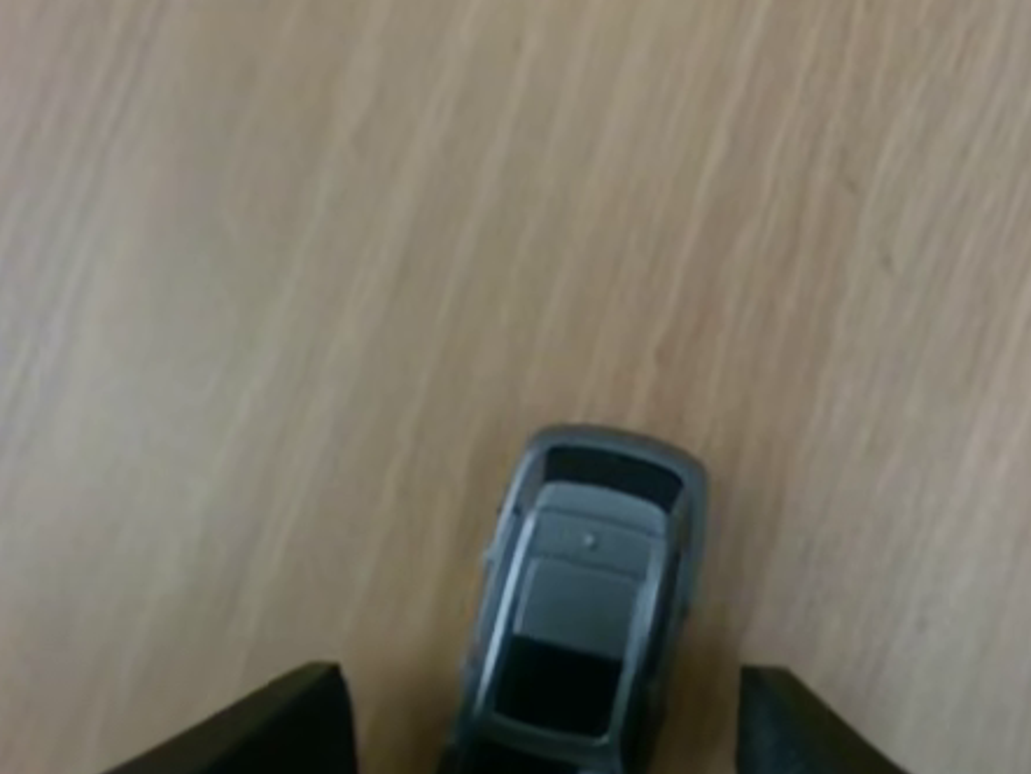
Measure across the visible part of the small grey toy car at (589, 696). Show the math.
Physical size ≈ 2.5 cm
Endpoints: (467, 667), (660, 714)
Size in the image = √((660 - 467)² + (714 - 667)²) = 199 px
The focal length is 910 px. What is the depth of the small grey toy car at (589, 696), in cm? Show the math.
Distance = focal length × physical size / size in the image = 910 × 2.5 / 199 = 11.4 cm
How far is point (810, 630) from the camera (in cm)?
13.1
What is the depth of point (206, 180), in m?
0.13
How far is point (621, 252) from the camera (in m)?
0.13
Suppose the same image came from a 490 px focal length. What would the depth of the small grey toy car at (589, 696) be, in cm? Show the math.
Distance = focal length × physical size / size in the image = 490 × 2.5 / 199 = 6.2 cm
